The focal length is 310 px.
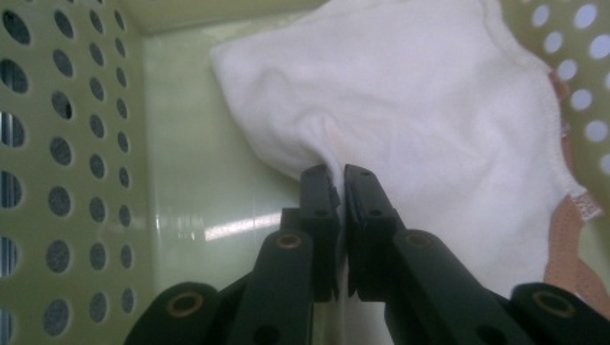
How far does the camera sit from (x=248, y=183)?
14.2 cm

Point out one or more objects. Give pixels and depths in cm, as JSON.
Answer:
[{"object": "white cloth", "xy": [402, 108], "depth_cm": 13.9}]

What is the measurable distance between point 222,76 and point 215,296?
10.4cm

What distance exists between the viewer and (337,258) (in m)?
0.08

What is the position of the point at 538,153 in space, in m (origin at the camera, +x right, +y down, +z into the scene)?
(0.096, -0.008, 0.126)

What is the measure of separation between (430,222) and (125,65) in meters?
0.14

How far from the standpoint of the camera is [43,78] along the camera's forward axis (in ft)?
0.29

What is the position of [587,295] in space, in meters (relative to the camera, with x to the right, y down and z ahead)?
(0.099, 0.043, 0.108)

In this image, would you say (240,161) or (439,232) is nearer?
(439,232)

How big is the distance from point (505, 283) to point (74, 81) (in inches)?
6.28

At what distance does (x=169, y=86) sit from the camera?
0.15 metres

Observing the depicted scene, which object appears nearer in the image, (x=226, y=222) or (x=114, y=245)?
(x=114, y=245)

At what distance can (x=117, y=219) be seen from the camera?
0.363 ft

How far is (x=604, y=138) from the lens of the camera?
12.7 cm

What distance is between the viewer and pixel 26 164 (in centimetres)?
7.7

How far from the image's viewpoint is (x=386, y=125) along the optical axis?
5.24 inches

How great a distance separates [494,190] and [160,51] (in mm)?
167
